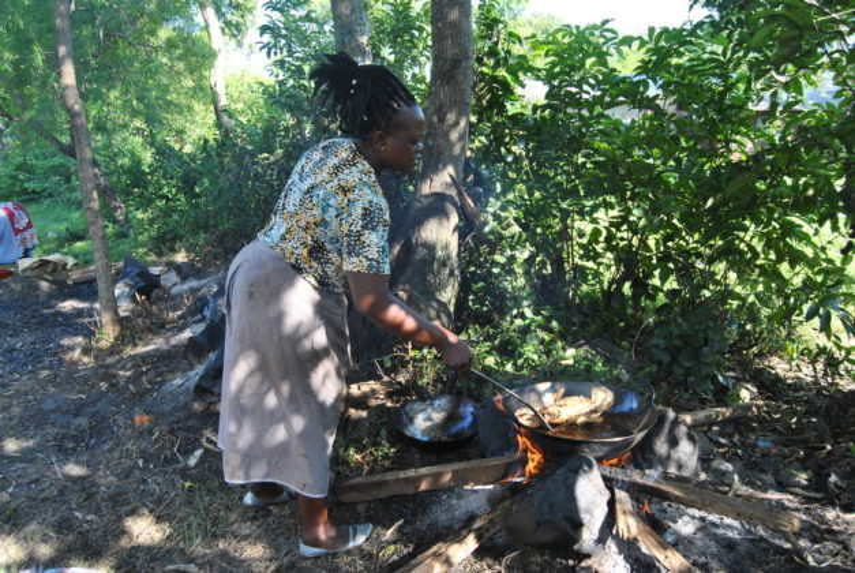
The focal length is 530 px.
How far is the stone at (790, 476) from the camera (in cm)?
302.0
